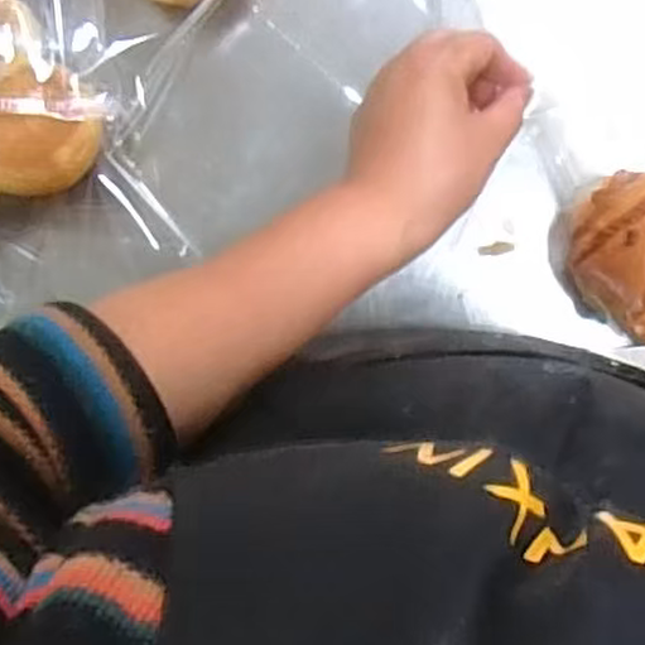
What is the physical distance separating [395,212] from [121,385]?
13.6cm

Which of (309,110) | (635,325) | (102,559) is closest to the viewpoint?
(102,559)

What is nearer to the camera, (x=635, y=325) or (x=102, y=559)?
(x=102, y=559)

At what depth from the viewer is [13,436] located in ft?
0.96

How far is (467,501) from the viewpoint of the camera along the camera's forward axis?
210 millimetres

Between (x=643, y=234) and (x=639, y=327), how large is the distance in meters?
0.05

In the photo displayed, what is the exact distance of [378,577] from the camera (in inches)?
7.45

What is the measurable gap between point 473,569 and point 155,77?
0.44 meters

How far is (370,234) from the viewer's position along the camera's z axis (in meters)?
0.37

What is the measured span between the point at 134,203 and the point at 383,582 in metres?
0.38

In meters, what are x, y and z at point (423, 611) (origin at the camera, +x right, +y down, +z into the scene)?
(0.020, 0.058, 0.181)

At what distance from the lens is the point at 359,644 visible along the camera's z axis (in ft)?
0.58

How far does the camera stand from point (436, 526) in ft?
0.66

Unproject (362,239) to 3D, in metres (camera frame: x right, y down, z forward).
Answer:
(0.017, -0.036, 0.370)

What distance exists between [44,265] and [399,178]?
0.841 feet

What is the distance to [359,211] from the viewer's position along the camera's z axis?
1.217ft

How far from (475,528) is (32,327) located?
0.19 m

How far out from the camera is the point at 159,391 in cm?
32.6

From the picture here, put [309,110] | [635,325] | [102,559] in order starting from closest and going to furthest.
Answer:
[102,559]
[635,325]
[309,110]

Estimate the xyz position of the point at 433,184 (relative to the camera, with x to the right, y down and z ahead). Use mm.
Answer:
(48, -60, 378)

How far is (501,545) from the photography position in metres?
0.20
